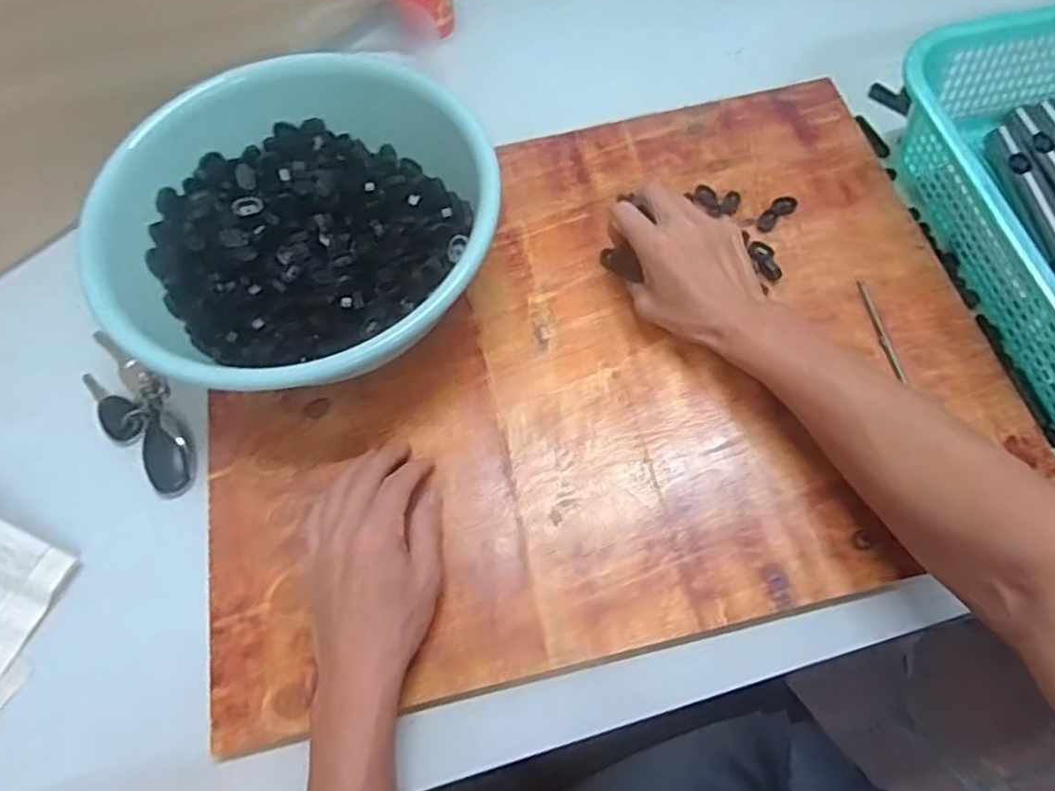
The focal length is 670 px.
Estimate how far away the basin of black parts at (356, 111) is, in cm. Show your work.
Edges: (77, 224), (499, 222)
Real size ~ 33.9 cm
Size in the image = sqrt((499 - 77)**2 + (224 - 222)**2) = 422 px
Distance from the camera = focal length * real size / size in the image = 670 * 33.9 / 422 = 53.8 cm
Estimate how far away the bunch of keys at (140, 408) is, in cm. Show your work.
Edges: (86, 374), (188, 489)
Real size ~ 12.5 cm
Size in the image = sqrt((188 - 86)**2 + (489 - 374)**2) = 154 px
Distance from the camera = focal length * real size / size in the image = 670 * 12.5 / 154 = 54.4 cm
